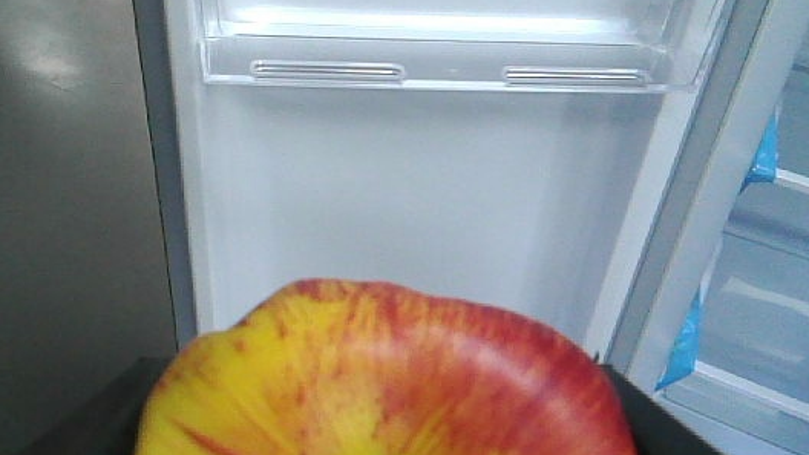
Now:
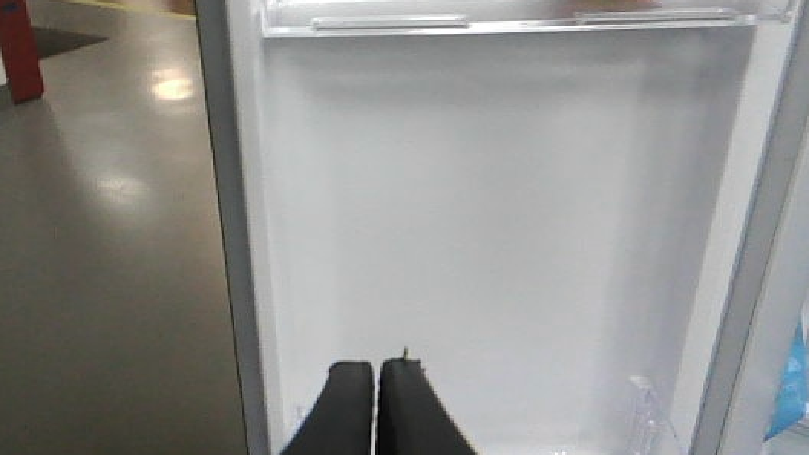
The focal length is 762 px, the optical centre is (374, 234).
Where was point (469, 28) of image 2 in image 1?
[403, 84]
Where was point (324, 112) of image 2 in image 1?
[263, 125]
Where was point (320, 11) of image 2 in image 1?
[261, 49]
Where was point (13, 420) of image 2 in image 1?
out of view
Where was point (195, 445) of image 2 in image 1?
[132, 353]
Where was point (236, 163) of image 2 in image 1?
[176, 169]
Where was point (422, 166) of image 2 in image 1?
[356, 175]
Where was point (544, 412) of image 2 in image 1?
hidden
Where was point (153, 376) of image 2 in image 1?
[89, 282]
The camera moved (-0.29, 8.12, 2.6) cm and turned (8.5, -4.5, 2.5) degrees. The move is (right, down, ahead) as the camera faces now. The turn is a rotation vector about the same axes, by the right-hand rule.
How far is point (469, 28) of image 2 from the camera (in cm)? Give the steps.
Match in image 1: (403, 84)
Lens distortion: small
Without the rotation = (403, 84) rotated by (-8.5, 4.5, -2.5) degrees = (458, 196)
Shift in y = 196 - 28 = 168 px
Pixels from centre = 196 - 234 = -38 px
Depth = (focal length * move down - pixels from centre * move ahead) / shift = (762 * 8.12 - (-38) * 2.6) / 168 = (6187.44 - (-98.8)) / 168 = 6286.24 / 168 = 37.4 cm
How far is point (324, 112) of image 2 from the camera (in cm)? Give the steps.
Match in image 1: (263, 125)
Lens distortion: small
Without the rotation = (263, 125) rotated by (-8.5, 4.5, -2.5) degrees = (322, 243)
Shift in y = 243 - 112 = 131 px
Pixels from centre = 243 - 234 = 9 px
Depth = (focal length * move down - pixels from centre * move ahead) / shift = (762 * 8.12 - 9 * 2.6) / 131 = (6187.44 - 23.4) / 131 = 6164.04 / 131 = 47.1 cm
